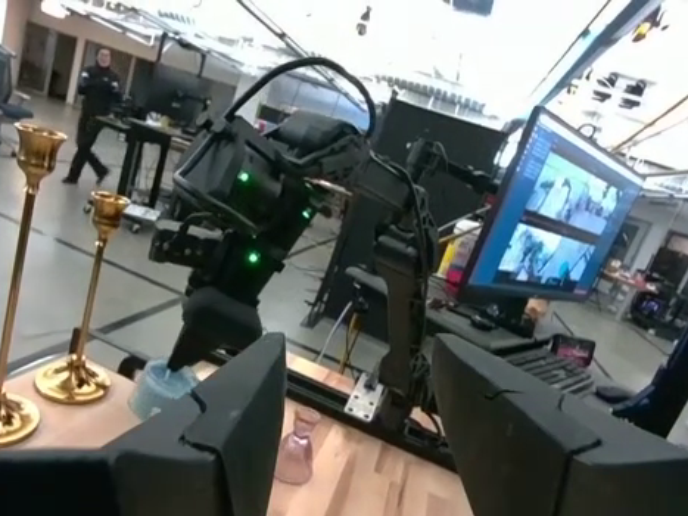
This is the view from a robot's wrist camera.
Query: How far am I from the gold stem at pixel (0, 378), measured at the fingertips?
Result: Roughly 39.2 cm.
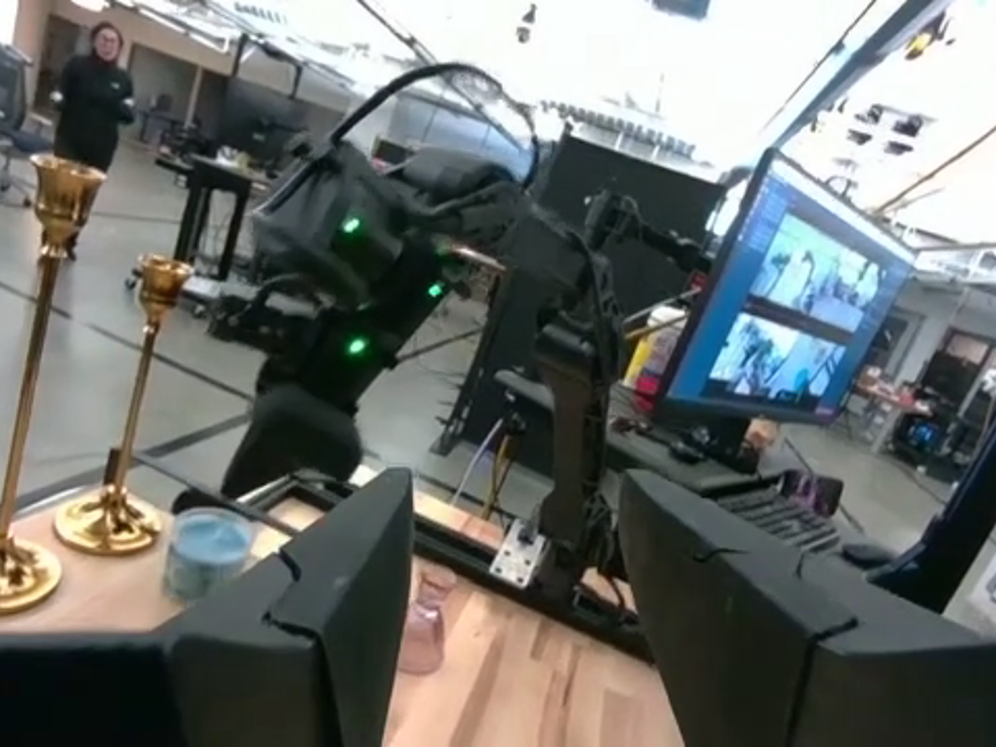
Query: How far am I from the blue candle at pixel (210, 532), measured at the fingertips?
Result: Roughly 38.7 cm.
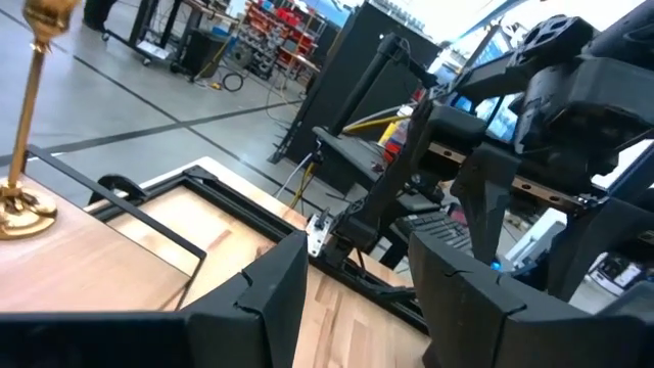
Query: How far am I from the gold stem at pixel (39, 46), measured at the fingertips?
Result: Roughly 26.6 cm.
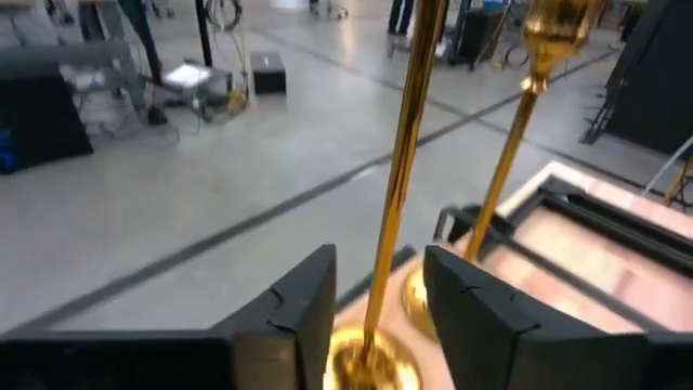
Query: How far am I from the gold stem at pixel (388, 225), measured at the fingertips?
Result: Roughly 1.5 cm.
